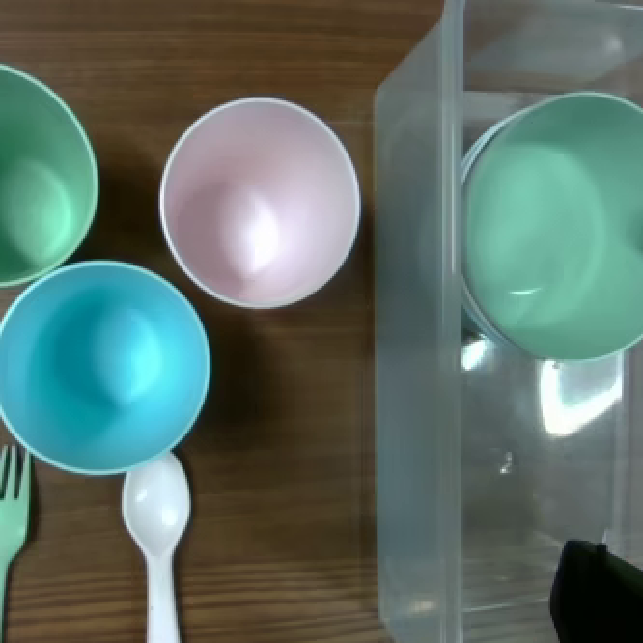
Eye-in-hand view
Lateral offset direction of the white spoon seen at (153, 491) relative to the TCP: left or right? left
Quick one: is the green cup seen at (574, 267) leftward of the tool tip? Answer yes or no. no
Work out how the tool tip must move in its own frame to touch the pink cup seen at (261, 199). 3 millimetres to the right / 2 millimetres up / 241 millimetres forward
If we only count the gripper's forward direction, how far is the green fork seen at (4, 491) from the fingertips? 163 millimetres
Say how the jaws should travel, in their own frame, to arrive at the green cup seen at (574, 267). 169 millimetres to the right / 35 millimetres down / 247 millimetres forward
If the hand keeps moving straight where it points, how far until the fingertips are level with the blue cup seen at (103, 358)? 197 millimetres
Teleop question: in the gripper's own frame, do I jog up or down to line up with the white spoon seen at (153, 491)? down
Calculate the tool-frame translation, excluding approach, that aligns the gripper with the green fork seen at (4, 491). 118 millimetres to the left / 117 millimetres down
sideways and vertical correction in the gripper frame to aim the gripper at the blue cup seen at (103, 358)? 73 millimetres to the left / 64 millimetres down
